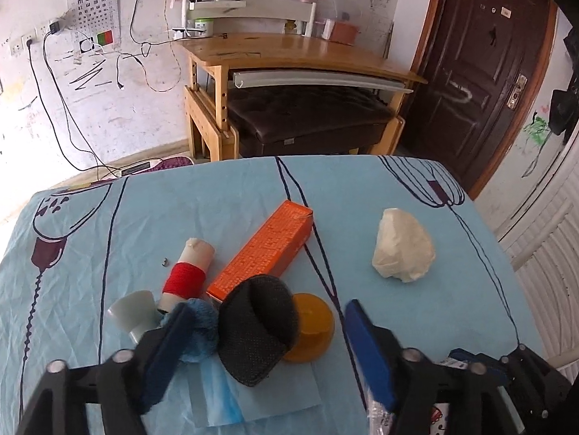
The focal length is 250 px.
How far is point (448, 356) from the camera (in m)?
0.141
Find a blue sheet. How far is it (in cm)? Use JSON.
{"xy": [261, 396], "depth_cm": 11.6}
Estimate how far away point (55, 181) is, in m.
1.085
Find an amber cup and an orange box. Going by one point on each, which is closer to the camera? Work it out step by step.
Amber cup: pixel (312, 329), depth ≈ 12.8 cm
Orange box: pixel (265, 245), depth ≈ 16.1 cm
Comparison: 12.8 < 16.1
Answer: amber cup
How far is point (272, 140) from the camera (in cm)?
86.2
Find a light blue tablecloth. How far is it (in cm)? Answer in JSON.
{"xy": [102, 250], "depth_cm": 16.9}
